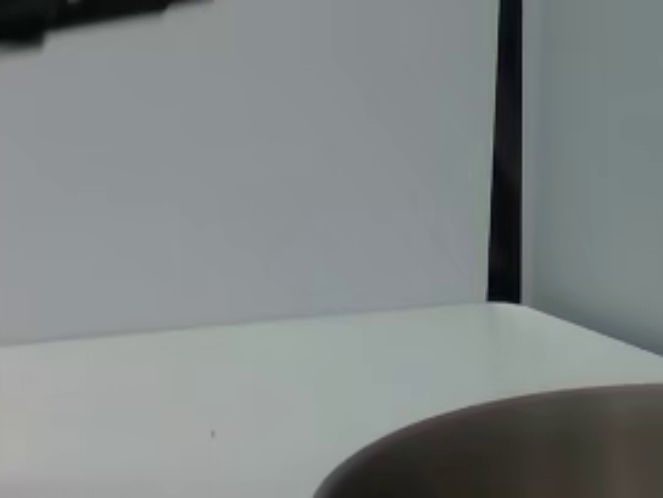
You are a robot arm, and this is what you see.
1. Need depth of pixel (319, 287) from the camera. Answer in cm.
Approximately 94.2 cm
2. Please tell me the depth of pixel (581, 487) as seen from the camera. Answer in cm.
Approximately 40.8 cm
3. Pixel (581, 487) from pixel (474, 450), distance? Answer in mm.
Approximately 35 mm
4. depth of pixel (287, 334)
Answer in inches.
Approximately 35.4 in
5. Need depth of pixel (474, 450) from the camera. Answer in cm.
Approximately 39.7 cm
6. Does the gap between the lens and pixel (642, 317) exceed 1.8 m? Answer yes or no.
No
